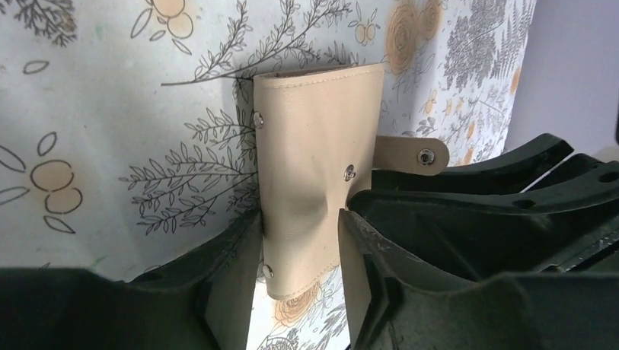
Q1. Along the viewing direction, how far away is point (437, 286), in inches? Tell me briefly.
A1. I'd estimate 2.7 in.

Q2. Point (217, 154) vs point (381, 227): is the first one farther from the camera?
A2. Nope

Q3. Tell me the distance between the camera and point (569, 237). In inches, please. Tell me briefly.
A3. Somewhere near 5.6 in.

